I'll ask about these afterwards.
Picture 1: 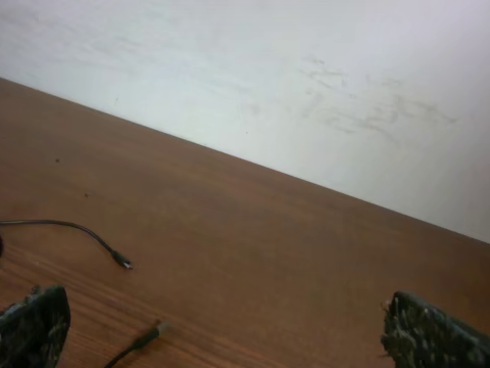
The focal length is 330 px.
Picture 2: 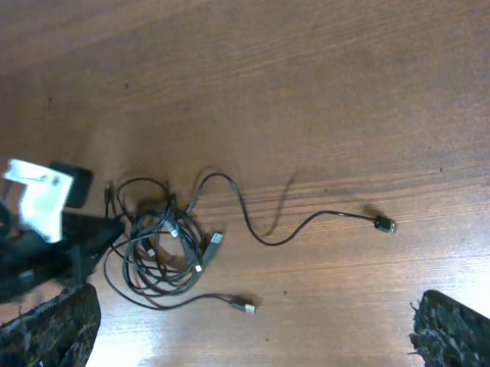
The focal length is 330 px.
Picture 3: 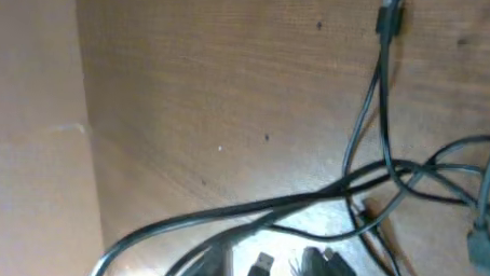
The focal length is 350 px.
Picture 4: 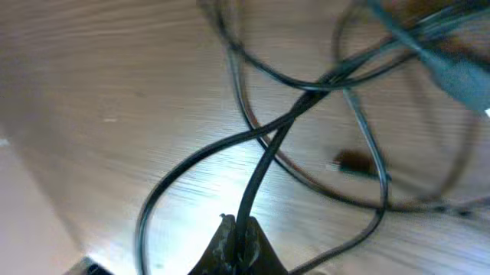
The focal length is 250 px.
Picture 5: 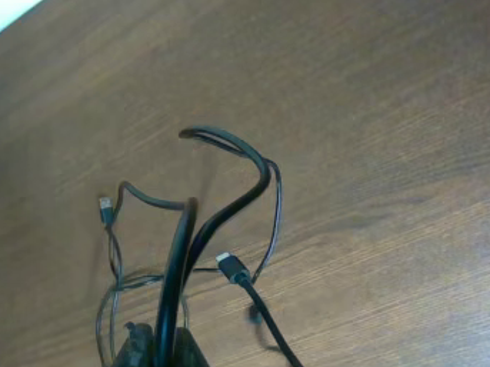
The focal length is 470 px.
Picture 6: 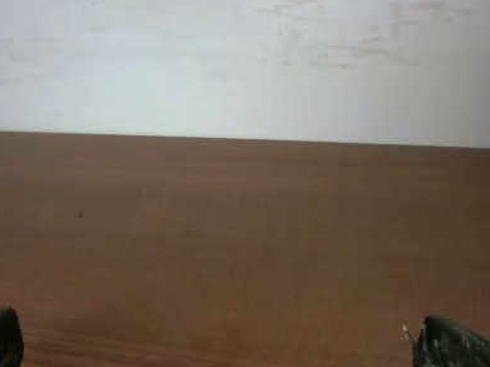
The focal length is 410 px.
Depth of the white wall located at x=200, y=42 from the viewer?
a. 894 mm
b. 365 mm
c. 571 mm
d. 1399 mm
c
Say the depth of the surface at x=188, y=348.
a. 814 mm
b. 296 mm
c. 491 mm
b
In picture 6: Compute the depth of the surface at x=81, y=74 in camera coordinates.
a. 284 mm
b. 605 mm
b
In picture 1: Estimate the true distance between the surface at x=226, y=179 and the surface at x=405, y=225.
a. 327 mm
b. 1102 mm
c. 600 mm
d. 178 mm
a
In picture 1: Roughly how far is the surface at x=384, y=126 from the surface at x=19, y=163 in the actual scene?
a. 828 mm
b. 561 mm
b
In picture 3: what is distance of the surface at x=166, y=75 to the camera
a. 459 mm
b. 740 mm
a
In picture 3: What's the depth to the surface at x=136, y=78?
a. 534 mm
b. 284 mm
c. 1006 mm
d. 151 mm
a
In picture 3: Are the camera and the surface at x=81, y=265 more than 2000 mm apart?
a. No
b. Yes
a
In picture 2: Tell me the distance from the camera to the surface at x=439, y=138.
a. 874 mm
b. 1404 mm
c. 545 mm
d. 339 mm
d
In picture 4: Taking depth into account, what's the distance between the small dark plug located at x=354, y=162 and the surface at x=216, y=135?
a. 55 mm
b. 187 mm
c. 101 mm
c
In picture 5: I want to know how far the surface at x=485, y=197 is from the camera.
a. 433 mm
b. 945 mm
a
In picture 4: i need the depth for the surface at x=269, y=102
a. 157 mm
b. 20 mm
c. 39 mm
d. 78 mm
a
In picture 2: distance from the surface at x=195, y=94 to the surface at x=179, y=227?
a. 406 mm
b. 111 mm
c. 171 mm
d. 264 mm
c
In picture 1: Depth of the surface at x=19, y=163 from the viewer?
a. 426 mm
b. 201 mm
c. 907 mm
a
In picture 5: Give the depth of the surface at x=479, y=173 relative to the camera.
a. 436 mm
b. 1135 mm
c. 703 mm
a
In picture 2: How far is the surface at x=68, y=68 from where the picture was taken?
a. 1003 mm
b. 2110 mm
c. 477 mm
c
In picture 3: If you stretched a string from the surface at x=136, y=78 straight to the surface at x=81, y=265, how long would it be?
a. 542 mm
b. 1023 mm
a
